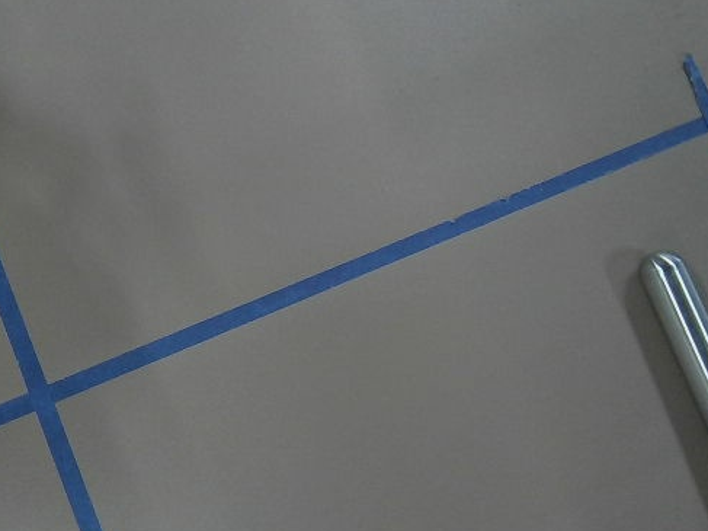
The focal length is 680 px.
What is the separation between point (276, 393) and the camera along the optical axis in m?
0.354

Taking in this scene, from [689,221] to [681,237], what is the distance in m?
0.011

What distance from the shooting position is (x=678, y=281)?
14.98 inches

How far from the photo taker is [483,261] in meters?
0.376

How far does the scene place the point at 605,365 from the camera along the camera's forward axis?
1.244ft

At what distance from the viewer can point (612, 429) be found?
1.234 ft

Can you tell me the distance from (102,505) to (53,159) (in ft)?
0.595

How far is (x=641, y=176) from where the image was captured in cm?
39.3

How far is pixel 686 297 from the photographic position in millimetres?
381

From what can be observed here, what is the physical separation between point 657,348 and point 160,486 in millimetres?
277

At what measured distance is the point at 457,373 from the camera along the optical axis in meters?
0.368

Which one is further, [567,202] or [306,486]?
[567,202]

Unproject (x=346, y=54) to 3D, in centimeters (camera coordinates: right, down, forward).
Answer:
(-0.4, -11.8, 37.7)

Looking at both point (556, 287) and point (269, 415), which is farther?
point (556, 287)

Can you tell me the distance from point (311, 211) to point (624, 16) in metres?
0.217

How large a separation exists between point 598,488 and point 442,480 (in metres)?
0.085

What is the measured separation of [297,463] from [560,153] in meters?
0.224

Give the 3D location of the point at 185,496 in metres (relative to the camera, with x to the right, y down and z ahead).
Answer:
(-0.086, 0.118, 0.343)

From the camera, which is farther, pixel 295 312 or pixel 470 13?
pixel 470 13

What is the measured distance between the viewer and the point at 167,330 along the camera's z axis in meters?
0.349

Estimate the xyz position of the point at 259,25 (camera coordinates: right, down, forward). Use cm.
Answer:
(-5.3, -13.4, 37.2)
